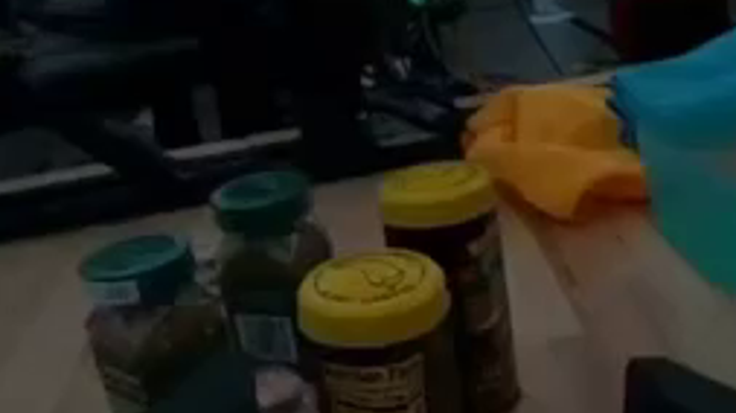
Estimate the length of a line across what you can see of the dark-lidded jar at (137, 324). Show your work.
Physical size ≈ 4.9 cm
Opposite edges: (92, 342), (208, 296)
Apparent size = √((208 − 92)² + (342 − 296)²) = 125 px
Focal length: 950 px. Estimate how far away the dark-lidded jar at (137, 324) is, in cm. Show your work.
Depth = focal length × physical size ÷ apparent size = 950 × 4.9 ÷ 125 = 37.2 cm
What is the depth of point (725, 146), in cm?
64.0
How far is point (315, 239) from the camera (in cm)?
43.0
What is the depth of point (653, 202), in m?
0.558
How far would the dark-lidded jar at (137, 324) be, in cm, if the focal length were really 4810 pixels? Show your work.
Depth = focal length × physical size ÷ apparent size = 4810 × 4.9 ÷ 125 = 188.6 cm
